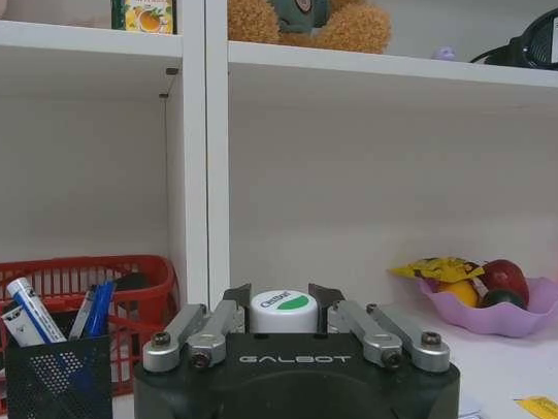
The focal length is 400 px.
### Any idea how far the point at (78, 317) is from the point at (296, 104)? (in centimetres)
about 39.4 centimetres

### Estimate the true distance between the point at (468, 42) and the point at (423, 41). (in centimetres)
about 9.4 centimetres

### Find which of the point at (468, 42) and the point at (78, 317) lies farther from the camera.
the point at (468, 42)

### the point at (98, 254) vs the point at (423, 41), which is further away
the point at (423, 41)

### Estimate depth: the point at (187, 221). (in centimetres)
about 34.0 centimetres

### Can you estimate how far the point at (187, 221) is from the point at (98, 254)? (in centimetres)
about 26.3 centimetres

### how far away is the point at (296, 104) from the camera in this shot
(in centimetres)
about 58.1 centimetres

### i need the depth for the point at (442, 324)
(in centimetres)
about 61.8 centimetres

